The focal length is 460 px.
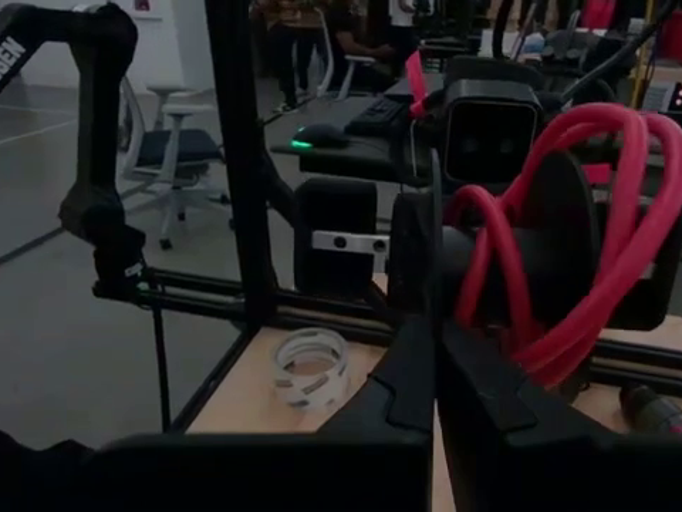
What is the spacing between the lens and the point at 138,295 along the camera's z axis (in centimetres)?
74.5

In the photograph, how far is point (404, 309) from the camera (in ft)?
0.70

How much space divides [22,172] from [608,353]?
3888 millimetres

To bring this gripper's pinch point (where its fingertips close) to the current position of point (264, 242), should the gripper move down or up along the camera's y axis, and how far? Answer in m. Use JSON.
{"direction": "up", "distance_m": 0.037}

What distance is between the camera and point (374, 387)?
0.07 metres

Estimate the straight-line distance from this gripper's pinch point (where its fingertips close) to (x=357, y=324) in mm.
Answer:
557

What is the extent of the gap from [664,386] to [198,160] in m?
2.31

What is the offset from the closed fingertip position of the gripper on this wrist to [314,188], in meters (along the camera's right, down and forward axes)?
(-0.034, -0.051, 0.116)

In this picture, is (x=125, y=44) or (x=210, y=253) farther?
(x=210, y=253)

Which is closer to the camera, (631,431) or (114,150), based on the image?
(631,431)

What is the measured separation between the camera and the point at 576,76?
1.277 ft

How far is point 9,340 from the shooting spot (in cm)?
185.6

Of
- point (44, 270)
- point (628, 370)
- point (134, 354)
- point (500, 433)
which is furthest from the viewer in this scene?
point (44, 270)

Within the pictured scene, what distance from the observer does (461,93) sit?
0.719 ft

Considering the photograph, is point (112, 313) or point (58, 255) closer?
point (112, 313)

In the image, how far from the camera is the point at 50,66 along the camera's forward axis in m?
5.28

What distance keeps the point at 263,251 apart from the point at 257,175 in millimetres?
106

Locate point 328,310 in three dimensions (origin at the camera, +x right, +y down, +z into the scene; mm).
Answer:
(-16, 81, 692)

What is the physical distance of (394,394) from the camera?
6.7 cm

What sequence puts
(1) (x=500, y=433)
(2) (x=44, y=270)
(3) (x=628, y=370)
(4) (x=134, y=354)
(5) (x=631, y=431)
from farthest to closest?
(2) (x=44, y=270)
(4) (x=134, y=354)
(3) (x=628, y=370)
(5) (x=631, y=431)
(1) (x=500, y=433)

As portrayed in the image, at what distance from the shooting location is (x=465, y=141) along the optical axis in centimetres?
22.5

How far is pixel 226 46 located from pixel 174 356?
4.651ft

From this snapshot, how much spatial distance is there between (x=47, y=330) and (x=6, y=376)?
241 mm

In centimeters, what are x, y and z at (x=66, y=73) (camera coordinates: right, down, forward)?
(-294.6, -197.1, 528.9)

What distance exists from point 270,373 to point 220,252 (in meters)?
1.90

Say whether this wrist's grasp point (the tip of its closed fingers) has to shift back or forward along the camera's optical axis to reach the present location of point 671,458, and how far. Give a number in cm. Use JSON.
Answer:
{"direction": "back", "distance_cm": 7.5}

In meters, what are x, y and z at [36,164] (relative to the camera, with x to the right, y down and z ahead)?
(-2.194, -0.664, 3.573)
